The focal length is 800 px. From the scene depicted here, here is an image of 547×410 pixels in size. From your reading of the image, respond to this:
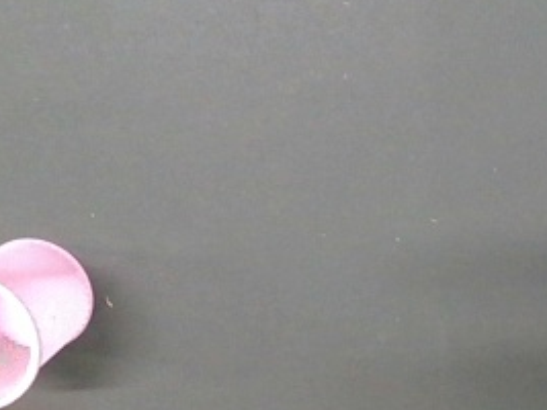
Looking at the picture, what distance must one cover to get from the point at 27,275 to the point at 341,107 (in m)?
0.229

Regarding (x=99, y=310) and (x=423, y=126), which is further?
(x=99, y=310)

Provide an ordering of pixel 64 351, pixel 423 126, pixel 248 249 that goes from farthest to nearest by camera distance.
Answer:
pixel 64 351 → pixel 248 249 → pixel 423 126

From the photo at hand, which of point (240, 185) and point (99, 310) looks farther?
point (99, 310)

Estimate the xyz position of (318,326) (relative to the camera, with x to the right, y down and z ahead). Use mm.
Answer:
(32, 86, 557)

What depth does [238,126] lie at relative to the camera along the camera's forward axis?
1.771ft

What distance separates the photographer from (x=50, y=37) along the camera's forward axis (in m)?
0.550

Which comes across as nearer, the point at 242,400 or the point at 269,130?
the point at 269,130

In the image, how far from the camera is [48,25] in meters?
0.549

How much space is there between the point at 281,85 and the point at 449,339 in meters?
0.208

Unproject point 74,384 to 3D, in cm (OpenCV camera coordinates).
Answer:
(-14.4, 13.3, 59.8)

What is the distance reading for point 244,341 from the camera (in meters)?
0.569

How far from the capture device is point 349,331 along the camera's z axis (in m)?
0.554

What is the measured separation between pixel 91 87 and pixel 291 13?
14.2 centimetres

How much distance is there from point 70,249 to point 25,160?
0.066 meters

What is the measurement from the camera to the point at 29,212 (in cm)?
57.7

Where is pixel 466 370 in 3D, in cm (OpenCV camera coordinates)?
(13.6, 11.7, 54.5)

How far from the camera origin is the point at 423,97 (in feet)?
1.688

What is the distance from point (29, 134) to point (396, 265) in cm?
26.3

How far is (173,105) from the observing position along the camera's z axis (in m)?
0.545

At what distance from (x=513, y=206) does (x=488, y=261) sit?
1.63 inches

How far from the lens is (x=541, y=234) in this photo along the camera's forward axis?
0.517 metres

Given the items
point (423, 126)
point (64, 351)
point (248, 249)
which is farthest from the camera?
point (64, 351)
